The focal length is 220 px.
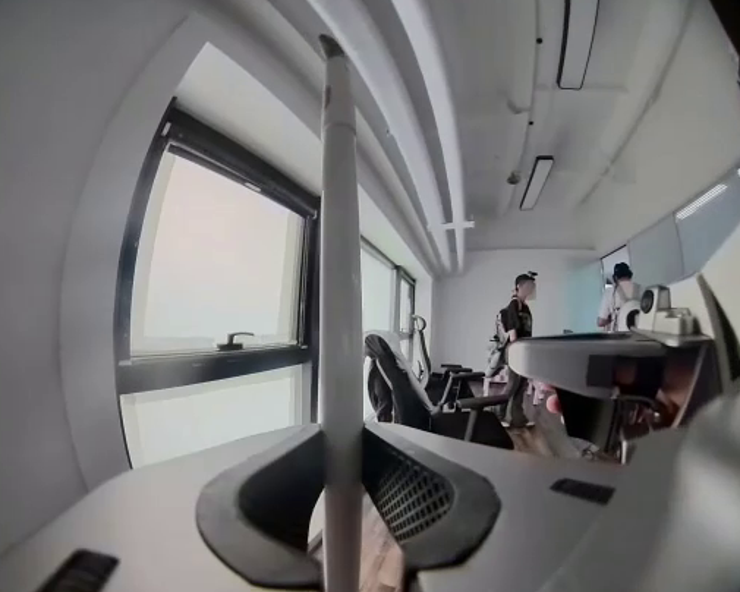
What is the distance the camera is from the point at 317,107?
2.493ft

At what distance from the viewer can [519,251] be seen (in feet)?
11.987

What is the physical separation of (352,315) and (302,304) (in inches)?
42.05

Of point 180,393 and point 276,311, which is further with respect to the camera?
point 276,311

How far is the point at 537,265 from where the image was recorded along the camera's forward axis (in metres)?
3.515

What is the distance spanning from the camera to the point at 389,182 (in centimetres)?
147.0

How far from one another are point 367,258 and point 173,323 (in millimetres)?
1737

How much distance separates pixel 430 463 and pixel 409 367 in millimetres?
1253

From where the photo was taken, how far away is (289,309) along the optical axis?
1102mm

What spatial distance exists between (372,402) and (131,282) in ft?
4.975

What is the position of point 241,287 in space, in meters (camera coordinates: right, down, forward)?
(-0.544, -0.040, 0.838)

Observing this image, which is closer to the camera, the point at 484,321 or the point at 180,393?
the point at 180,393

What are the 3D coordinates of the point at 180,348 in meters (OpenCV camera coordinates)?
(-0.648, 0.176, 0.583)

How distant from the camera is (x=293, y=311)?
111.0 centimetres

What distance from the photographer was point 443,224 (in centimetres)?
202.2

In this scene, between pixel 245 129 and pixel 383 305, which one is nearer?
pixel 245 129

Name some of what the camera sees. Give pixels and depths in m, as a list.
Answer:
- handle (339, 285): 0.092 m

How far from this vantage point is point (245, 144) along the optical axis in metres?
0.741
